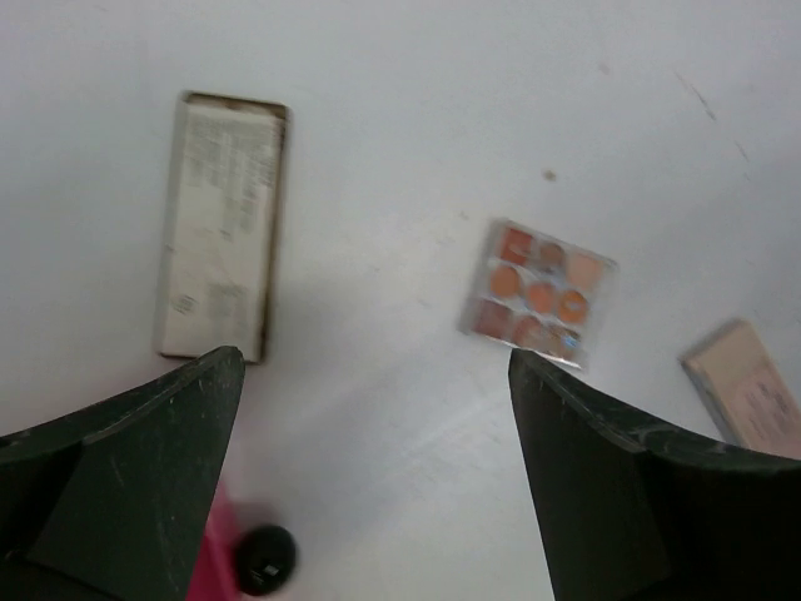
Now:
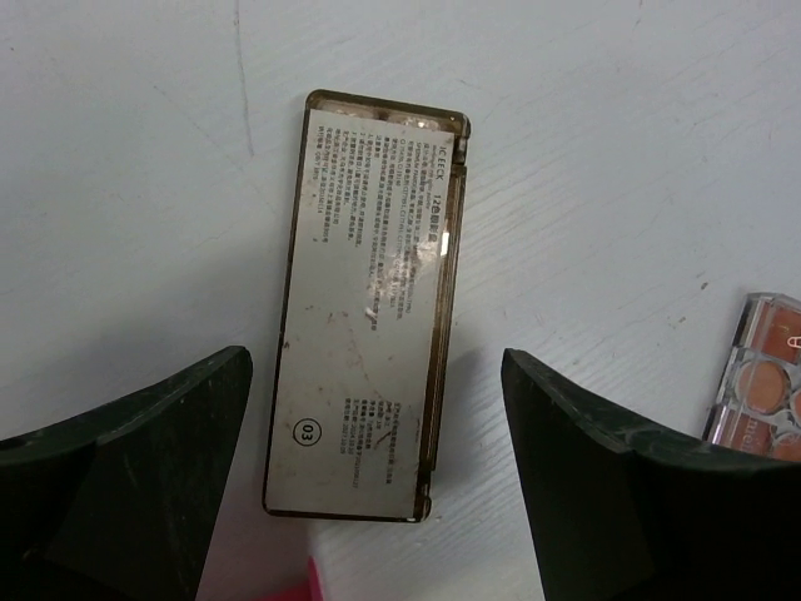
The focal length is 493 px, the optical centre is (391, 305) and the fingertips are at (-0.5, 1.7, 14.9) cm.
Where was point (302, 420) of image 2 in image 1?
[182, 297]
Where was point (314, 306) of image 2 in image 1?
[189, 225]
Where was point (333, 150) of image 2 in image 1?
[200, 129]
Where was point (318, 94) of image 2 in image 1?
[191, 94]
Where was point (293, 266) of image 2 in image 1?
[176, 201]
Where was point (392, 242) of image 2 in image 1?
[240, 186]
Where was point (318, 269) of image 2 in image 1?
[191, 203]
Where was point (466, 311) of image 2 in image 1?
[294, 231]
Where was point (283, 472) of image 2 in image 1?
[170, 330]
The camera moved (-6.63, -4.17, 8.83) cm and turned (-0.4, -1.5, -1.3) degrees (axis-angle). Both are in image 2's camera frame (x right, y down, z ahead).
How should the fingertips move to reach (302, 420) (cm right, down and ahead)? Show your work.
In image 1: (182, 297)
Lens distortion: small
Corrected for the turn = (182, 297) rotated by (0.4, 1.5, 1.3) degrees = (197, 289)
Shift in y = 289 - 420 = -131 px
Pixels from centre = 289 - 305 = -16 px
Depth = (focal length · move down - pixels from centre · move ahead) / shift = (493 · (-4.17) - (-16) · 8.83) / (-131) = (-2055.81 - (-141.28)) / (-131) = -1914.53 / (-131) = 14.6 cm
Right of the camera = (x - centre x) · depth / focal length = (302 - 391) · 14.6 / 493 = -2.6 cm
Down from the camera = (y - centre y) · depth / focal length = (420 - 305) · 14.6 / 493 = 3.4 cm
From the fingertips = (right, down, depth) - fingertips = (-2.6, 3.4, 14.6) - (-0.5, 1.7, 14.9) = (-2.1, 1.7, -0.3) cm
Would closing now pinch that exact spot? maybe
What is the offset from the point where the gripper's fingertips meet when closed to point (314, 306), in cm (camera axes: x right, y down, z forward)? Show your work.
In image 1: (189, 225)
Lens distortion: small
Corrected for the turn = (189, 225) rotated by (0.4, 1.5, 1.3) degrees = (206, 218)
Shift in x = 206 - 314 = -108 px
Pixels from centre = 206 - 391 = -185 px
Depth = (focal length · move right - pixels from centre · move ahead) / shift = (493 · (-6.63) - (-185) · 8.83) / (-108) = (-3268.59 - (-1633.55)) / (-108) = -1635.04 / (-108) = 15.1 cm
Right of the camera = (x - centre x) · depth / focal length = (314 - 391) · 15.1 / 493 = -2.4 cm
Down from the camera = (y - centre y) · depth / focal length = (306 - 305) · 15.1 / 493 = 0.0 cm
From the fingertips = (right, down, depth) - fingertips = (-2.4, 0.0, 15.1) - (-0.5, 1.7, 14.9) = (-1.9, -1.7, 0.2) cm
Would closing now pinch that exact spot? maybe
